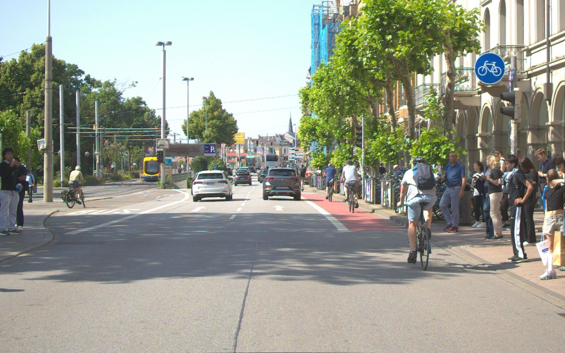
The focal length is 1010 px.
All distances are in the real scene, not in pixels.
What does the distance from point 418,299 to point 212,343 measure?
4.04m

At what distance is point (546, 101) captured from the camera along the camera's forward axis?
33062 millimetres

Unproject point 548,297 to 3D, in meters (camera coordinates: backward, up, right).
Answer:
(-12.45, -1.53, 3.30)

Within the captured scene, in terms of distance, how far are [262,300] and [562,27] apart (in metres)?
22.4

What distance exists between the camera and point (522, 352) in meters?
8.63

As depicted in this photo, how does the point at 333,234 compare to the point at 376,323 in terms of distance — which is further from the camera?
the point at 333,234

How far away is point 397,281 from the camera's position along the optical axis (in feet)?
45.0

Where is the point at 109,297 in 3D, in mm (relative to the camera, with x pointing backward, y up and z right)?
(-11476, -1411, -1955)

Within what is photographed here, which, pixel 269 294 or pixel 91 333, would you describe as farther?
pixel 269 294

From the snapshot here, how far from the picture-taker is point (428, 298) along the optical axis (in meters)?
12.1

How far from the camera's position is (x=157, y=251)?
57.3 feet

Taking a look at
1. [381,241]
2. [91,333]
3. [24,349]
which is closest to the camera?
[24,349]

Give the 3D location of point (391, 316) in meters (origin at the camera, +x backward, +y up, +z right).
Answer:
(-10.41, -1.47, 1.14)

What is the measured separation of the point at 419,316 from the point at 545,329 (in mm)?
1317

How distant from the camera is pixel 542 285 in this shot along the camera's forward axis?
536 inches

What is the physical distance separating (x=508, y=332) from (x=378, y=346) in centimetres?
165

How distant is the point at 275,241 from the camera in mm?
20084

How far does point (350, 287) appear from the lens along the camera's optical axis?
509 inches

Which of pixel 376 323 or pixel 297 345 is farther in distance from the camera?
pixel 376 323

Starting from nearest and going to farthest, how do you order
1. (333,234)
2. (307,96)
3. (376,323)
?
(376,323)
(333,234)
(307,96)

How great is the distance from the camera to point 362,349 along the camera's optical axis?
8.62 metres

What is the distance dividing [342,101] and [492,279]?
36397 millimetres

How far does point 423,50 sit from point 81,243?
58.7 feet
